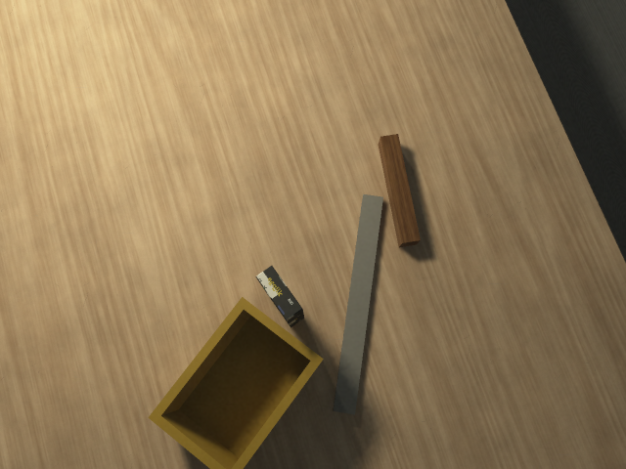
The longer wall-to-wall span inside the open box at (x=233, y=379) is 0.120m.
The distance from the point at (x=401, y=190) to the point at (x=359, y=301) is 0.129m.
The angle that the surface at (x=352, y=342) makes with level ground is 0°.
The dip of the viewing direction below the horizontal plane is 78°.
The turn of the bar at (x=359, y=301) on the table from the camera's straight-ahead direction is 8°.
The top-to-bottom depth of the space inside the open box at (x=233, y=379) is 0.071m.
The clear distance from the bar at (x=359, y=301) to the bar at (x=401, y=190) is 0.007m.
